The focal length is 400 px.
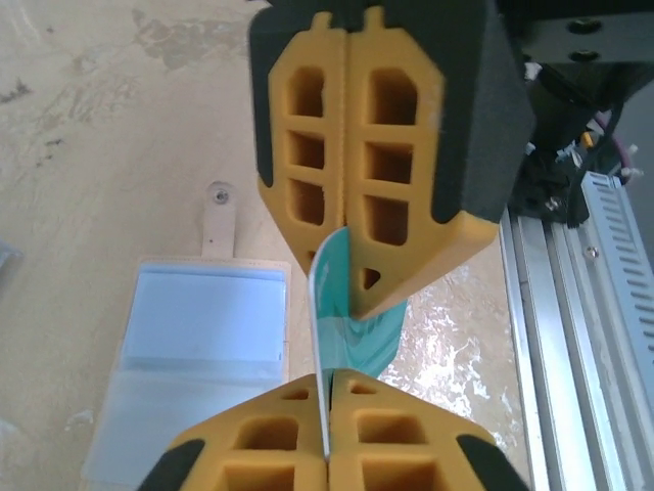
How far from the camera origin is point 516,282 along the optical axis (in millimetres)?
307

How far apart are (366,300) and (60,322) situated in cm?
23.4

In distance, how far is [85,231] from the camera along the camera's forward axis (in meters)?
0.282

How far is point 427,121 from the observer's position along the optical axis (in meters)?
0.071

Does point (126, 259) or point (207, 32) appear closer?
point (126, 259)

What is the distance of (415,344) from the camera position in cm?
26.9

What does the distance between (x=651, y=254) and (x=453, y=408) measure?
0.785ft

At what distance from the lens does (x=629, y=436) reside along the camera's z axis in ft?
0.830

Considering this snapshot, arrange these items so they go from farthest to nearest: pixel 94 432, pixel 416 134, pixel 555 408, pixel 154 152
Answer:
pixel 154 152 > pixel 555 408 > pixel 94 432 > pixel 416 134

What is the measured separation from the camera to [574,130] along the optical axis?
13.53 inches

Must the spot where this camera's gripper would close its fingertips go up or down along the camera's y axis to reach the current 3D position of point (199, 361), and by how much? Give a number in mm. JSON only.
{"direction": "down", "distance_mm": 37}

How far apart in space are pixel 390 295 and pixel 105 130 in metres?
0.336

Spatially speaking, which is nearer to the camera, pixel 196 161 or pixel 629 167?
pixel 196 161

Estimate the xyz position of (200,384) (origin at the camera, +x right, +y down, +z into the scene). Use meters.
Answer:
(-0.072, 0.083, 0.232)

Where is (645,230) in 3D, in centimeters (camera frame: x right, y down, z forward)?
(29.0, -1.1, 35.4)

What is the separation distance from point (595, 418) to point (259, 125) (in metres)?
0.289

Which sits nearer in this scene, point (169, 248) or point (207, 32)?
point (169, 248)

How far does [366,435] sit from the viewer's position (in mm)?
72

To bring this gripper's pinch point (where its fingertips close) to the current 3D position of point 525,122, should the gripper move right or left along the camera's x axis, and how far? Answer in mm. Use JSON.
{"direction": "right", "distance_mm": 46}

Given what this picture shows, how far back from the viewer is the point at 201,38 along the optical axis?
1.395 feet

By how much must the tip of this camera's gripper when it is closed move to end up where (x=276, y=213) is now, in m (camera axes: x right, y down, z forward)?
(-0.012, -0.042, 0.006)

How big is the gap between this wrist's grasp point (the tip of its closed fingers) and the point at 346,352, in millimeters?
10

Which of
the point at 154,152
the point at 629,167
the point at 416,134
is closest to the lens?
the point at 416,134

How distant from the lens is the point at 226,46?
42.3 centimetres

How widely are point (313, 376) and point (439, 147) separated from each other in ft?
0.177

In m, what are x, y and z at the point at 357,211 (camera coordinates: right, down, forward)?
(0.007, -0.007, 0.086)
